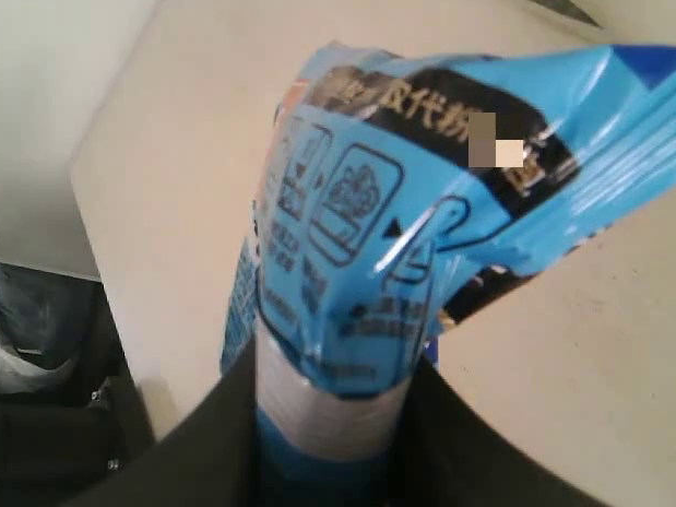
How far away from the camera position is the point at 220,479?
6.7 centimetres

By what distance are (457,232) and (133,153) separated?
2.195 feet

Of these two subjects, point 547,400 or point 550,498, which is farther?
point 547,400

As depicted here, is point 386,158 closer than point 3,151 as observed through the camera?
Yes

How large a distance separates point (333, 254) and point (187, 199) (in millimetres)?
507

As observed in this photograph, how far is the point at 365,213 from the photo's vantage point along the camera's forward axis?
0.241 feet

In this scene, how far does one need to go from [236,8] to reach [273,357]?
59.0cm

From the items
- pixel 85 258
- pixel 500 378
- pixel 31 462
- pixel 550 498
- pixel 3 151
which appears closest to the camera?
pixel 550 498

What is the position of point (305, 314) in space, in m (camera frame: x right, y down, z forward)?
(-0.005, 0.008, 0.074)

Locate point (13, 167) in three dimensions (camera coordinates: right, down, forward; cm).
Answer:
(-47.0, -12.5, 77.9)

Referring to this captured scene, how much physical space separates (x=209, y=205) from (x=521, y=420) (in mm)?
355

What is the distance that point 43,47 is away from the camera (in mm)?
704

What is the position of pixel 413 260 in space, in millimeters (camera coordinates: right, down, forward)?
(10, 1, 72)

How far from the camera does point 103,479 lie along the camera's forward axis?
0.455 metres

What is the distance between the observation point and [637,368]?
24.5 cm

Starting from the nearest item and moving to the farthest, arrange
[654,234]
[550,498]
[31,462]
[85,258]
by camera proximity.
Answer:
[550,498] → [654,234] → [31,462] → [85,258]

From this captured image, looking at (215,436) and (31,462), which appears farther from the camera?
(31,462)

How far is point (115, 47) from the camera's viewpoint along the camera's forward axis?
0.746m

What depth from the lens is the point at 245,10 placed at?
569mm

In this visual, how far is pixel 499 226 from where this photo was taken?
0.070 metres

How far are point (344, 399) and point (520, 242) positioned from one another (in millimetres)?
31

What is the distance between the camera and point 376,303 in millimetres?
72
